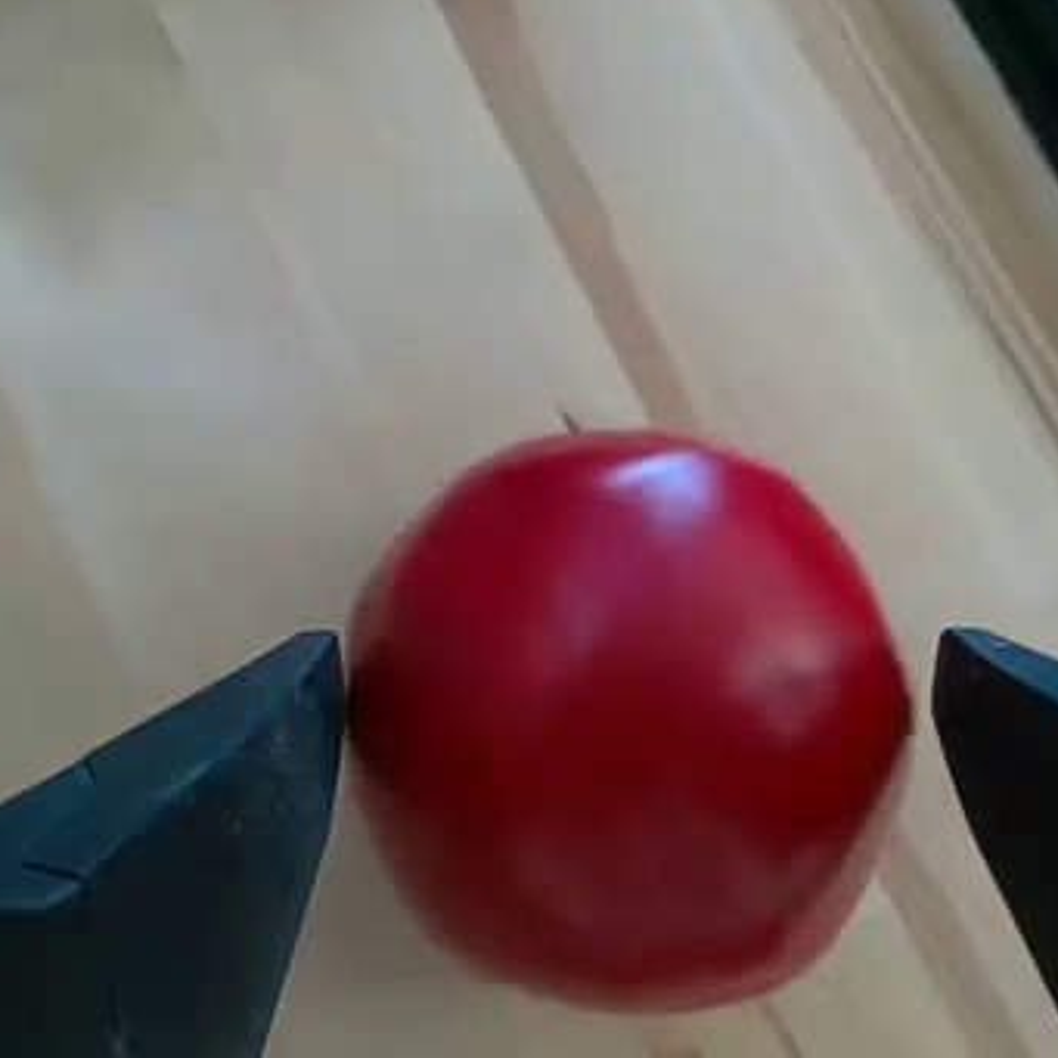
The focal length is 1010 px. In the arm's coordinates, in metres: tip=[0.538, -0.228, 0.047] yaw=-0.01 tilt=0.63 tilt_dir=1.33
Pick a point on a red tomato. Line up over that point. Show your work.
Red tomato: at (631, 712)
Spot straight below the gripper: (658, 676)
Error right in the picture ≈ -0.005 m
Error up in the picture ≈ -0.005 m
Picture right, in the arm's axes = (cos(yaw), sin(yaw)) = (cos(-0.01), sin(-0.01)) = (1.000, -0.010)
Picture up, in the arm's axes = (-sin(yaw), cos(yaw)) = (0.010, 1.000)
Move = error right × picture right + error up × picture up = -0.005 × (1.000, -0.010) + (-0.005) × (0.010, 1.000) = (-0.005, -0.005) m
New position = tip + move = (0.538, -0.228) + (-0.005, -0.005) = (0.533, -0.233) m
Distance to move = √((-0.005)² + (-0.005)²) = 0.007 m
Lined up already (within 0.02 m)? 0.007 < 0.02, so yes
